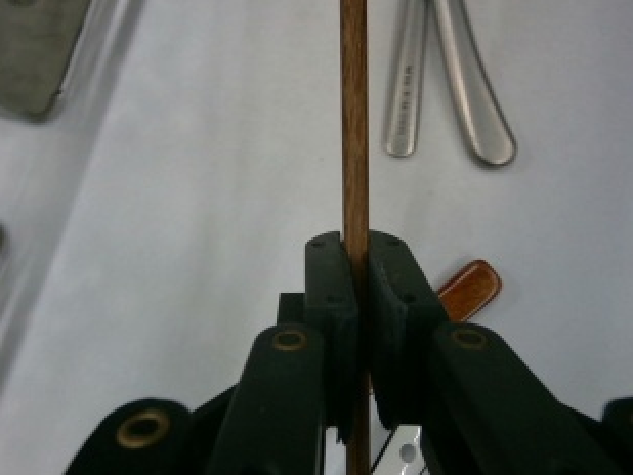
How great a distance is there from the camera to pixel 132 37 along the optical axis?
19.4 centimetres

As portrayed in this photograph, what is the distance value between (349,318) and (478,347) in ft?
0.070

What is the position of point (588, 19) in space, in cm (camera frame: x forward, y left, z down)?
(18.8, -11.6, -9.3)

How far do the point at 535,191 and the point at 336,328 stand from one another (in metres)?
0.137

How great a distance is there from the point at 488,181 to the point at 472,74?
0.044m

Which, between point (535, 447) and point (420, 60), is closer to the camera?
point (535, 447)

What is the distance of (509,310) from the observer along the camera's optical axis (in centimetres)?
17.3

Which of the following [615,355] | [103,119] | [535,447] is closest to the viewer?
[535,447]

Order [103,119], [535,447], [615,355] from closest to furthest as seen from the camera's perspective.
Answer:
[535,447] → [615,355] → [103,119]

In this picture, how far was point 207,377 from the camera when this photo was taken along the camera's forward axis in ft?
0.567

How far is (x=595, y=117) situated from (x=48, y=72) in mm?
226

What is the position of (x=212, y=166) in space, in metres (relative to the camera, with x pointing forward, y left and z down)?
(0.185, 0.044, -0.029)

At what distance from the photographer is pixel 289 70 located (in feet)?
0.622

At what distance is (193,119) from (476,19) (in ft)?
0.422

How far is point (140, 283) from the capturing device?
0.179 m

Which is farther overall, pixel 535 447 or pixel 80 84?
pixel 80 84

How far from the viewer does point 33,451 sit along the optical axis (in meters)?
0.171

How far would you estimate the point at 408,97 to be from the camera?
185 mm

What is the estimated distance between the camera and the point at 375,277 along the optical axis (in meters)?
0.089

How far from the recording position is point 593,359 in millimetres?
169

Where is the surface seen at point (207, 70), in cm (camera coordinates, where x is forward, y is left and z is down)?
(19.1, 4.7, -7.2)

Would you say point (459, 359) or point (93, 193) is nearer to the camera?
point (459, 359)

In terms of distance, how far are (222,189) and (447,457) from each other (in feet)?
0.462
